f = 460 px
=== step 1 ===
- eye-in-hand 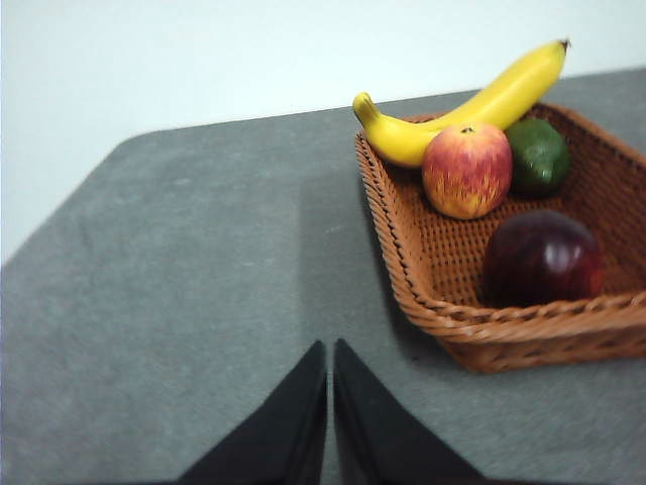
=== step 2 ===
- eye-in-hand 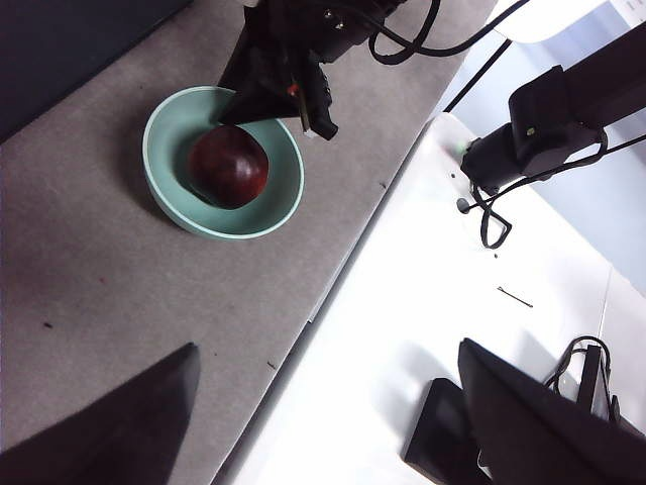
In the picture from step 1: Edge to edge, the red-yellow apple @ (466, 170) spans 67 millimetres.
